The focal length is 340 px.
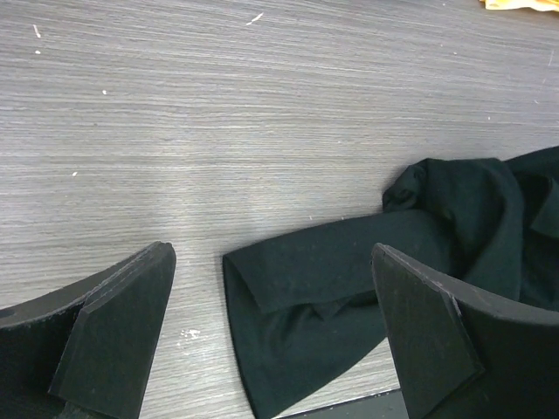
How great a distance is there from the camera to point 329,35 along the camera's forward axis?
1.181ft

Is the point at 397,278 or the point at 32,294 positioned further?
the point at 32,294

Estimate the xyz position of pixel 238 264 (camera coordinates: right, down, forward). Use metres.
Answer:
(-0.036, 0.045, 0.292)

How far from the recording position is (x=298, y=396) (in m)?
0.300

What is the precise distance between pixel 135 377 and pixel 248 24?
12.70 inches

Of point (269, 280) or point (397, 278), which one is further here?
point (269, 280)

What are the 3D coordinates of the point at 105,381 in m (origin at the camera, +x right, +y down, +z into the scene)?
(-0.047, 0.045, 0.090)

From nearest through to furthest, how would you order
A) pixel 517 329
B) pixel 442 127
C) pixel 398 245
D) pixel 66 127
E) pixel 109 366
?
pixel 517 329
pixel 109 366
pixel 66 127
pixel 398 245
pixel 442 127

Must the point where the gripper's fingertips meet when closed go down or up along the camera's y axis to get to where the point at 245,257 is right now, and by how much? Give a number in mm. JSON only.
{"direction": "down", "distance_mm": 22}

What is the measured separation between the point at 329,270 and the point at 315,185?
82 millimetres

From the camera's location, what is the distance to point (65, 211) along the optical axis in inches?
10.28

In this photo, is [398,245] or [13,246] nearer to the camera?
[13,246]

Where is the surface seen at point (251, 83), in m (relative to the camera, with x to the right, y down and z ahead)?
(-0.027, -0.121, 0.324)

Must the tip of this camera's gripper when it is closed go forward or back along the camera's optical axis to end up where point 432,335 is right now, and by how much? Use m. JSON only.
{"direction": "back", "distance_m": 0.055}

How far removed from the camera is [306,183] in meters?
0.330

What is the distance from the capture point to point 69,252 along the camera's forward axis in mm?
258

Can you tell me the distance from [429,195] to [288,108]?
0.540 ft

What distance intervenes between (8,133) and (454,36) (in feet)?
1.572

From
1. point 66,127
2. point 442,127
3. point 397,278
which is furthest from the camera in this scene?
point 442,127

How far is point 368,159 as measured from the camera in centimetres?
35.6

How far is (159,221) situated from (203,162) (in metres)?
0.063

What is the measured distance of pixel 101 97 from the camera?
0.279 metres

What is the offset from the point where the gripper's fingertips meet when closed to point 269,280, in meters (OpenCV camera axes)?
(-0.006, 0.041, 0.146)

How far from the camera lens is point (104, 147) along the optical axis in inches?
10.84

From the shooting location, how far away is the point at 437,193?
0.337 meters

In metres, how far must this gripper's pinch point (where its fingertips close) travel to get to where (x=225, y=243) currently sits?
0.156

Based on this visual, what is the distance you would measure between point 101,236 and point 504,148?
460mm
